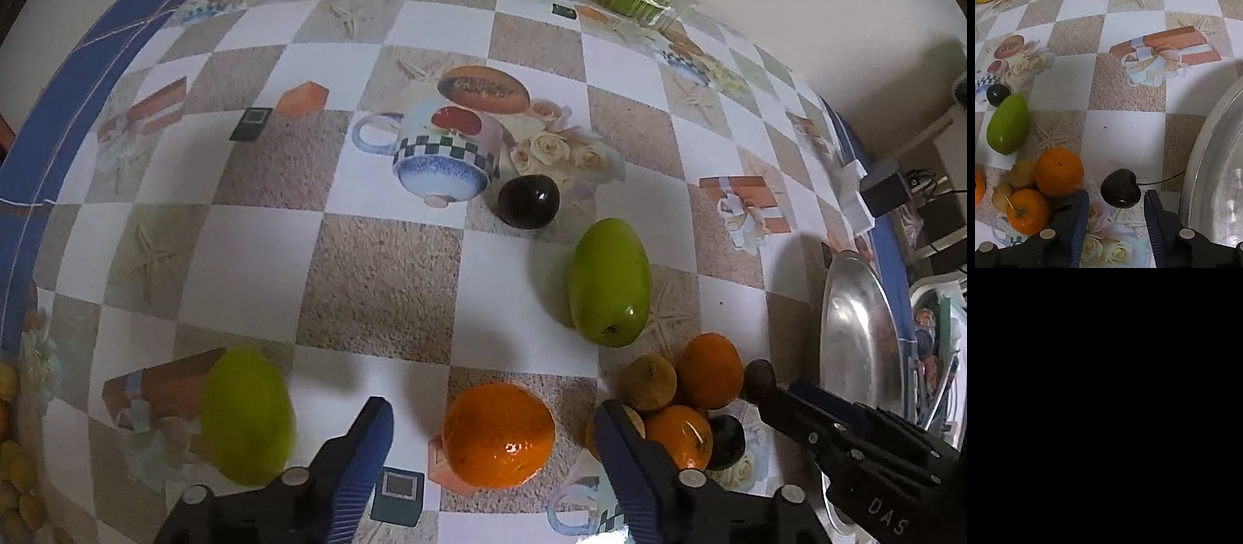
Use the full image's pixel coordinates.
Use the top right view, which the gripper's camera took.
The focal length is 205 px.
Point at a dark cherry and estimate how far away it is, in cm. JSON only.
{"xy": [1120, 187], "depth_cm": 13.5}
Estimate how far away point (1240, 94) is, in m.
0.121
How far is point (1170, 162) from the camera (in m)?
0.151
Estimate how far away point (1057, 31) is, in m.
0.212
